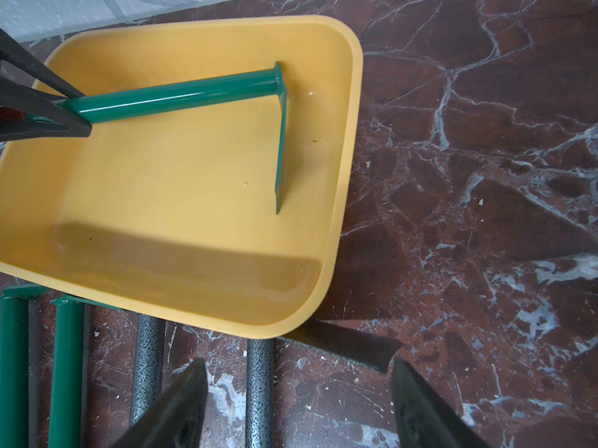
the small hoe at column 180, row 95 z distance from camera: 239 mm
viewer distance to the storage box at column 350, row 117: 187 mm
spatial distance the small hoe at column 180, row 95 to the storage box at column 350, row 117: 165 mm
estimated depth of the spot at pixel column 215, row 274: 252 mm
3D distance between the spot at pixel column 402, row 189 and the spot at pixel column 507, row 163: 92 mm
